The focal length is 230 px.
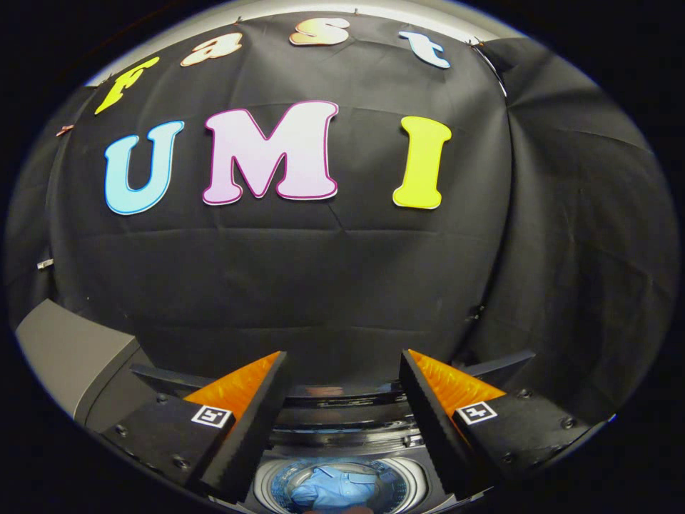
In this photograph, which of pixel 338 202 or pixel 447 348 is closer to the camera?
pixel 338 202

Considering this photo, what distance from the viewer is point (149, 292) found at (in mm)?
535

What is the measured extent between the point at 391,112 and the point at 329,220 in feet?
1.30

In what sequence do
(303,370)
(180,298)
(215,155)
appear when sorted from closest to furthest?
(215,155)
(180,298)
(303,370)

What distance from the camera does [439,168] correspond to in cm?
57.6

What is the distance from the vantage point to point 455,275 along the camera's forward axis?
66.8cm

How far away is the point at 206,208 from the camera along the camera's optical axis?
0.52 meters

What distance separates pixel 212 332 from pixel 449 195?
2.734 feet

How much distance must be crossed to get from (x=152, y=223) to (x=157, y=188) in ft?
0.37

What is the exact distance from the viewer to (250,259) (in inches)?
22.29

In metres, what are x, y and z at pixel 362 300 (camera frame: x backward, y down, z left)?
(-0.638, 0.137, -0.054)

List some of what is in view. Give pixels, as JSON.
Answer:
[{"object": "grey panel", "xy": [72, 354]}, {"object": "light blue garment", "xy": [332, 487]}]

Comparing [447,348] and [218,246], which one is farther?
[447,348]

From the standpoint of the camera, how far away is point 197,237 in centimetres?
52.9

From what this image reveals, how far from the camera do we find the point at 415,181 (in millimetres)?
578

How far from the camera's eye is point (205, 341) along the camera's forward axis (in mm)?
596

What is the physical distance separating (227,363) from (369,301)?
1.700 feet

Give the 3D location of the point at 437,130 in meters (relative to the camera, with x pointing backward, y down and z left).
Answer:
(-0.541, -0.421, -0.270)
